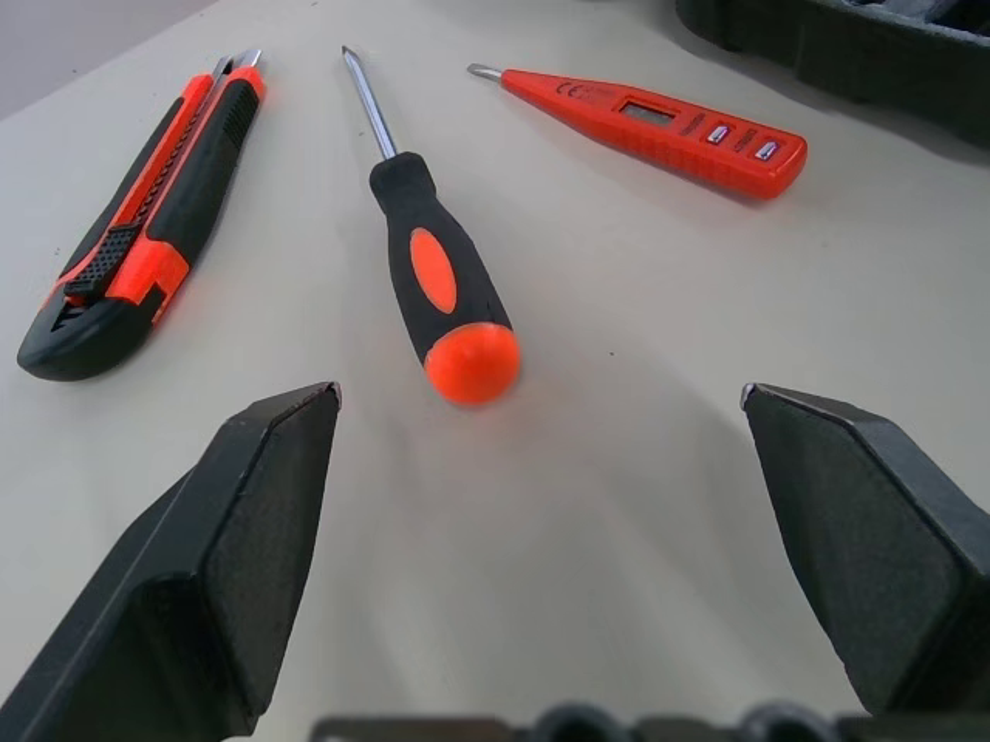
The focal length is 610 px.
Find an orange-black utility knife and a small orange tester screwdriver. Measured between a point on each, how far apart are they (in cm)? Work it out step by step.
Orange-black utility knife: at (132, 262), depth ≈ 17.8 cm
Small orange tester screwdriver: at (733, 153), depth ≈ 14.8 cm
Offset in the image plane ≈ 16.7 cm
Depth offset = 17.8 - 14.8 = 3.0 cm
Total distance = √(offset in the image plane² + depth offset²) = √(16.7² + 3.0²) = 17.0 cm
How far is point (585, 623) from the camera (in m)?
0.112
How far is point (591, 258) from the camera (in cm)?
15.9
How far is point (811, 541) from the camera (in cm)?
8.1
